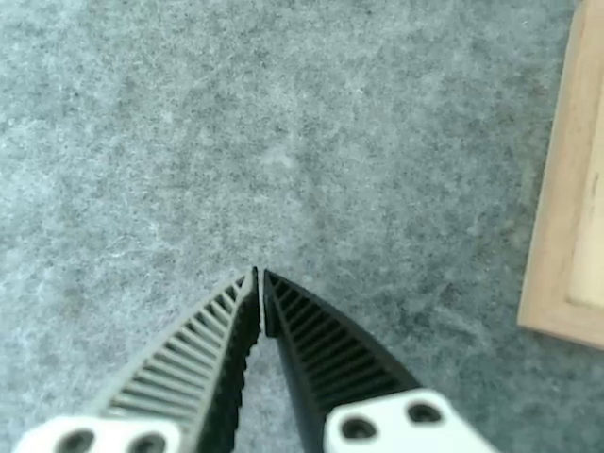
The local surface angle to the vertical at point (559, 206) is 88 degrees.
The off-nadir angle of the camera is 13 degrees.
